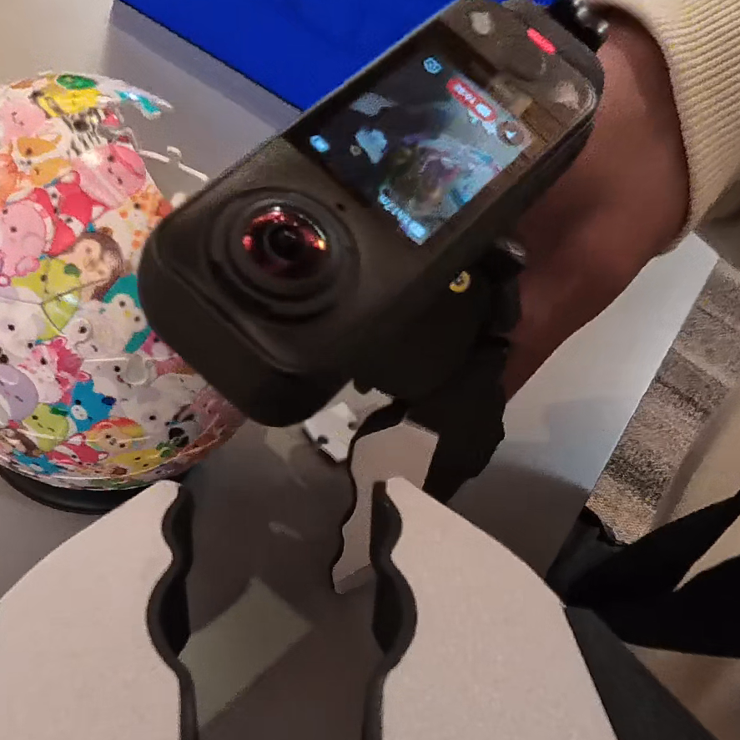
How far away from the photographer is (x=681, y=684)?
0.214 metres

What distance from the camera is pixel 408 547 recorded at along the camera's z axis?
4.05 inches

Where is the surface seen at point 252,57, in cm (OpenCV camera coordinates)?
(-8.2, -19.3, 49.7)

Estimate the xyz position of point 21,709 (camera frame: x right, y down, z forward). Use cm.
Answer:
(-4.0, 3.8, 6.6)

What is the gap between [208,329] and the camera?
119 millimetres

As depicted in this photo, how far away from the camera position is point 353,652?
249 millimetres

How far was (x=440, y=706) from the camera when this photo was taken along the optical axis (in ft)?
0.237

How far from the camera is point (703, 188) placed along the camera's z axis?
23.5 centimetres

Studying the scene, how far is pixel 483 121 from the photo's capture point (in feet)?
0.515

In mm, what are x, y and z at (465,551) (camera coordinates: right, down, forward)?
(15, 29, 103)

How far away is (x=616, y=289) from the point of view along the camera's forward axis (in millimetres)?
245

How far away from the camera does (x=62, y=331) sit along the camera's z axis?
0.565 ft
